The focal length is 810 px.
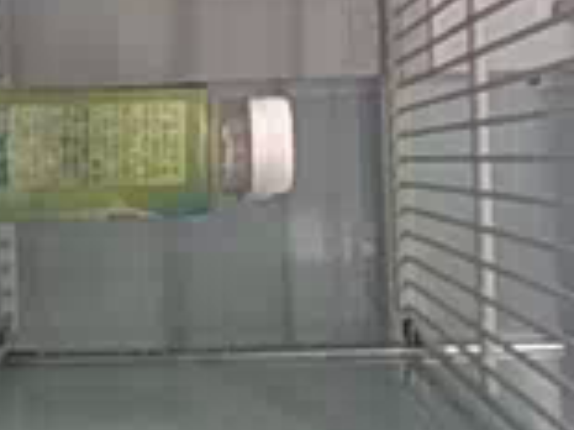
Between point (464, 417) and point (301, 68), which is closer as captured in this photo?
point (464, 417)

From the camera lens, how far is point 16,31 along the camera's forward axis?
554mm

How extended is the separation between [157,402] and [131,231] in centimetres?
16.8

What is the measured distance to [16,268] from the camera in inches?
22.91

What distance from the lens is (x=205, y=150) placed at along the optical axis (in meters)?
0.31

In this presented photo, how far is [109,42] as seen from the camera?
0.56m

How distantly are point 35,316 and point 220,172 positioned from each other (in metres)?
0.32

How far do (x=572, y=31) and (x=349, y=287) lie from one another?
242 mm

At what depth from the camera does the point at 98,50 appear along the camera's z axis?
22.03 inches

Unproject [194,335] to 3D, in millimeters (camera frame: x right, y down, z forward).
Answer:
(-71, 89, 604)

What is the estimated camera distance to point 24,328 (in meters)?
0.59

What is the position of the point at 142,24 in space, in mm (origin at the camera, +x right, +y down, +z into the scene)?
(-104, -136, 561)

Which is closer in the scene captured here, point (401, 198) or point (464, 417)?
point (464, 417)

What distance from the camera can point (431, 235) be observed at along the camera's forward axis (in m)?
0.59

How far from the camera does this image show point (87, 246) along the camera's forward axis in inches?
23.18

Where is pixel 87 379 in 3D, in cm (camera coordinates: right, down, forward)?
(-12.6, 10.3, 50.2)

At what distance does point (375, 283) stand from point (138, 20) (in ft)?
0.85

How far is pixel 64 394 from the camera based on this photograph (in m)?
0.47

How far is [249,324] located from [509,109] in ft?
0.81

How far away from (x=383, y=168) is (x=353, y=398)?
19.9 centimetres
